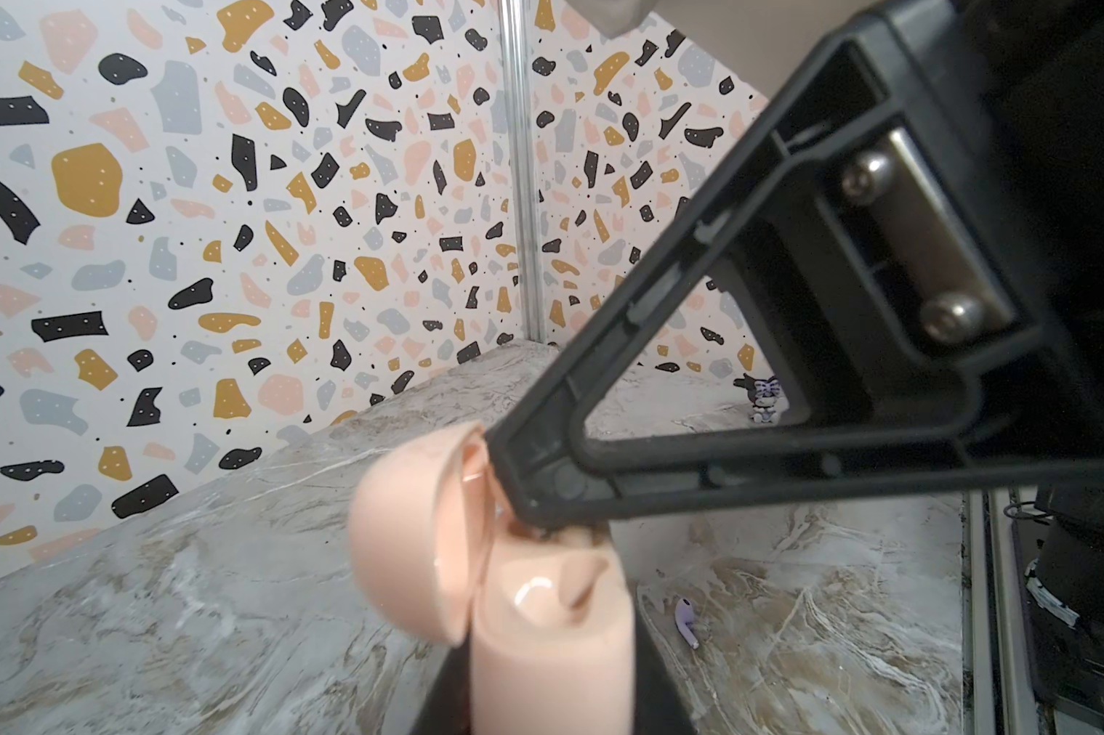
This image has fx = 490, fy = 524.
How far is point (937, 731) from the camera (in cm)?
29.7
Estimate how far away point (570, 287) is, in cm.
97.7
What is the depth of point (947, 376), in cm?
6.7
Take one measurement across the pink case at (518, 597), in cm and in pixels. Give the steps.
Physical size: about 3.0 cm
Edges: (450, 645), (608, 536)
Apparent size = sqrt((608 - 450)^2 + (645 - 536)^2) = 192 px
